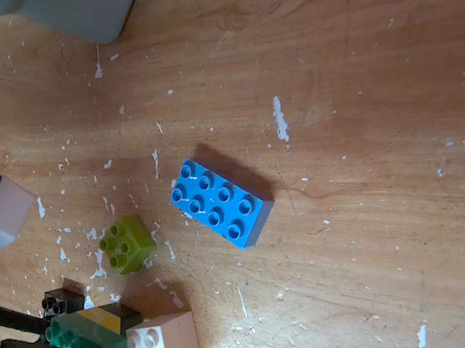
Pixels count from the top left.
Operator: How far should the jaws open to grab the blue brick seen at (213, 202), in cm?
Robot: around 3.0 cm
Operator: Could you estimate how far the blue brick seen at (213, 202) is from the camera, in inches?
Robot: around 8.7 in
